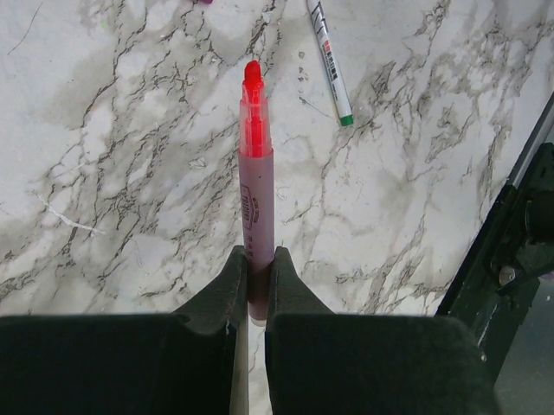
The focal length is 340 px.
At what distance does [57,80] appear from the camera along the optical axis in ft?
0.63

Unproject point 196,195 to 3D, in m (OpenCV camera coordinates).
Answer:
(-0.056, -0.011, 0.230)

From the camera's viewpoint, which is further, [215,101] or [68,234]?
[215,101]

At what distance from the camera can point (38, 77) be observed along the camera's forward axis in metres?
0.19

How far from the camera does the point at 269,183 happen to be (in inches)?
4.23

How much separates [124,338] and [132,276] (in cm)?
19.6

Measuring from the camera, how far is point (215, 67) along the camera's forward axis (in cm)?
23.4

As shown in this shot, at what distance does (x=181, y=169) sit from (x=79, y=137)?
6.1 cm

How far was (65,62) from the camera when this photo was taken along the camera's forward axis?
0.631 ft

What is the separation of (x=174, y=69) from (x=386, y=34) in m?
0.20

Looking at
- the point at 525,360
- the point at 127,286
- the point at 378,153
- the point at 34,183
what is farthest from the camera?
the point at 525,360

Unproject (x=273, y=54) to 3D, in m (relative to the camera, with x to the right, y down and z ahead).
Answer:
(-0.004, -0.118, 0.254)

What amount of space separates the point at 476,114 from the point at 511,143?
0.244 feet

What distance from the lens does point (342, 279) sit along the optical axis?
289mm

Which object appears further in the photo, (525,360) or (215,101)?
(525,360)

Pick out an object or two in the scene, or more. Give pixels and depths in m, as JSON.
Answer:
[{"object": "greyish pen", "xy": [330, 62], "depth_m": 0.269}, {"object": "pinkish pen", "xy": [256, 181], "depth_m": 0.105}]

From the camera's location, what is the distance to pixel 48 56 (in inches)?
7.43

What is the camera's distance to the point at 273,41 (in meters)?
0.25
